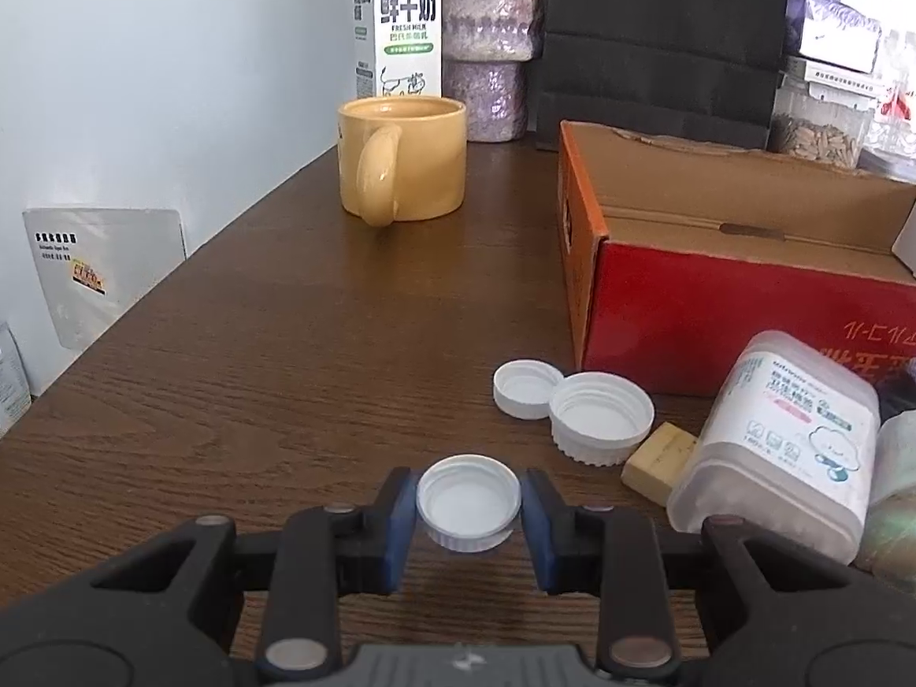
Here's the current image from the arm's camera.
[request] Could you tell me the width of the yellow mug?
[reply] 0.09 meters
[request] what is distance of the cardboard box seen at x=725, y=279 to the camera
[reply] 0.21 meters
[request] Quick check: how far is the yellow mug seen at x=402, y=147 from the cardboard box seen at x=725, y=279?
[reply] 0.24 meters
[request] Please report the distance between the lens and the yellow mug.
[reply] 0.38 meters
